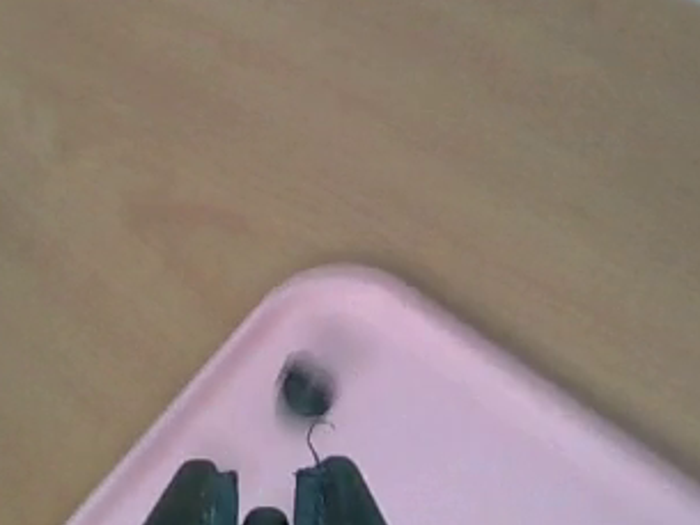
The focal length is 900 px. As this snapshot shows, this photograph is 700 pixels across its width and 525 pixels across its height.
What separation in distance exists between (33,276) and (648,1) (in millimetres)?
267

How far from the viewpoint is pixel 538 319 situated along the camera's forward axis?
31.4 centimetres

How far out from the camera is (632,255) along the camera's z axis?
1.056 ft

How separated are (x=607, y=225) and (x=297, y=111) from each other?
0.125 m

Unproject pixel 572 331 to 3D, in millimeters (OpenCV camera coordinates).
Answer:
(74, 22, 311)

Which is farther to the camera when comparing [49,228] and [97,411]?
[49,228]

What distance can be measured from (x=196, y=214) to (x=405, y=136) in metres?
0.086

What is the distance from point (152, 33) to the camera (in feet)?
1.251

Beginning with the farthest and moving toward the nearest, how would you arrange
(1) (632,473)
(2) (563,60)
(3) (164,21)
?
(3) (164,21), (2) (563,60), (1) (632,473)

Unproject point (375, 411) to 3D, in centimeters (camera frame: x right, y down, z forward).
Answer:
(0.8, 4.8, 30.1)

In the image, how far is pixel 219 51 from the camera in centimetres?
37.4

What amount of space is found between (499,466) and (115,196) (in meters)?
0.173

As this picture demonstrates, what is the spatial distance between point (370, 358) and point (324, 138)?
0.093m

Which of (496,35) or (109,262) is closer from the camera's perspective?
(109,262)

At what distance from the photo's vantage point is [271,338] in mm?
313

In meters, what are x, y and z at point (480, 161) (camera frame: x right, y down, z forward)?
(0.048, -0.038, 0.342)

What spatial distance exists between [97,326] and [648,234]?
0.650 feet

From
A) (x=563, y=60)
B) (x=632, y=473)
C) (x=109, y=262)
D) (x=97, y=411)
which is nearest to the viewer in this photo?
(x=632, y=473)

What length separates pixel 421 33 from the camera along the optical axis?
37.0cm

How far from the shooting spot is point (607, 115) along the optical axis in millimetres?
347

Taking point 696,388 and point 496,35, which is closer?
point 696,388

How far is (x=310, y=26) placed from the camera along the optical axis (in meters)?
0.376

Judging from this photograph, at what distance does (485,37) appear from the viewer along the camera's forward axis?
1.202ft
